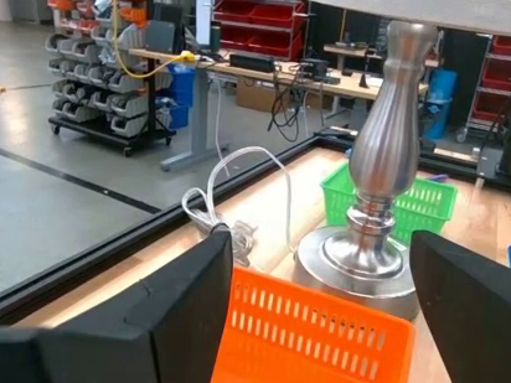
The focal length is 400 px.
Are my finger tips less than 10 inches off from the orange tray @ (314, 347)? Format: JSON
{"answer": true}
